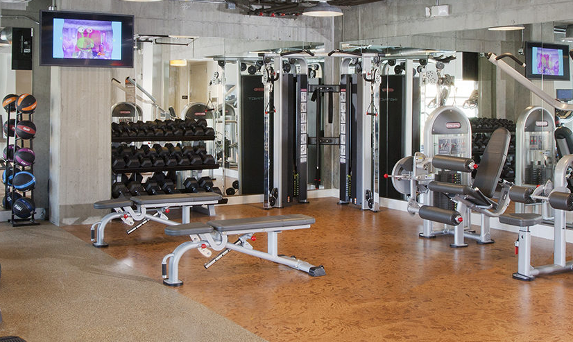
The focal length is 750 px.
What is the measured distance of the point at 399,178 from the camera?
9.27 meters

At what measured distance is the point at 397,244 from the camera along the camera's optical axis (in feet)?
28.0

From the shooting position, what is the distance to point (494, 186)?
7.89 metres

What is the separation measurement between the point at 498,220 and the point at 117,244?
13.5ft

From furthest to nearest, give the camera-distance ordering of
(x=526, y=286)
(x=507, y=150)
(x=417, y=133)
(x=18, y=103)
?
1. (x=417, y=133)
2. (x=18, y=103)
3. (x=507, y=150)
4. (x=526, y=286)

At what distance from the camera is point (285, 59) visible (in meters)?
11.1

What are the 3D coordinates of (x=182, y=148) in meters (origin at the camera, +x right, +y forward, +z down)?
(-1.45, 10.47, -0.33)

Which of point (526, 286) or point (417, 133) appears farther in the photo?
point (417, 133)

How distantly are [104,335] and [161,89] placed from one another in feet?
30.3

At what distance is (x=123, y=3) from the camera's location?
10257 mm

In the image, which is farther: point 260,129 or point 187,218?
point 260,129

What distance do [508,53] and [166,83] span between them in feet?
22.6

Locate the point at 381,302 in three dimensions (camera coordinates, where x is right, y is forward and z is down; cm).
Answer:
(75, 608, 102)

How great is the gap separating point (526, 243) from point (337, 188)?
19.1ft

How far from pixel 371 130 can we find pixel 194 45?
13.2ft

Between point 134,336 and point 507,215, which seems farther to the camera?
point 507,215

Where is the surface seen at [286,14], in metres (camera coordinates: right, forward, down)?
(-0.01, 11.06, -2.34)

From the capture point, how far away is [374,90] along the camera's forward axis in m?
11.0

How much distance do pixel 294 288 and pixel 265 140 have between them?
16.2ft

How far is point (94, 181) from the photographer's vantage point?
9.98m

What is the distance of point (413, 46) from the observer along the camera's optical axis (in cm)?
1131

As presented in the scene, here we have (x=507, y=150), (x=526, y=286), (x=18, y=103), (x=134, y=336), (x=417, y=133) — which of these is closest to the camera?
(x=134, y=336)

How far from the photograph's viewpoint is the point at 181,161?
1027 cm
